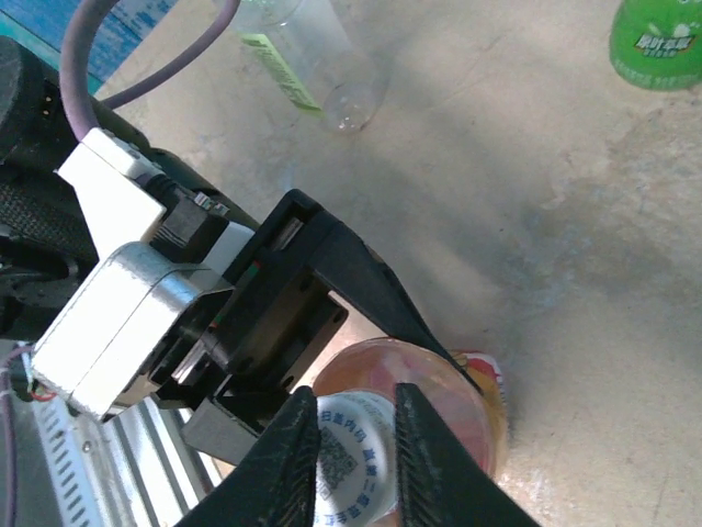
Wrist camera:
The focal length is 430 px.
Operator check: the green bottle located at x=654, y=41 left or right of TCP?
Right.
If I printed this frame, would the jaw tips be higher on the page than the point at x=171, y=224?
No.
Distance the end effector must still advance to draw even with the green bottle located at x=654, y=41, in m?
~0.200 metres.
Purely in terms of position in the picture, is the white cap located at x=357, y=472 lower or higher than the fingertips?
Lower.
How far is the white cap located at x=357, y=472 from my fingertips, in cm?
~1.3 centimetres.
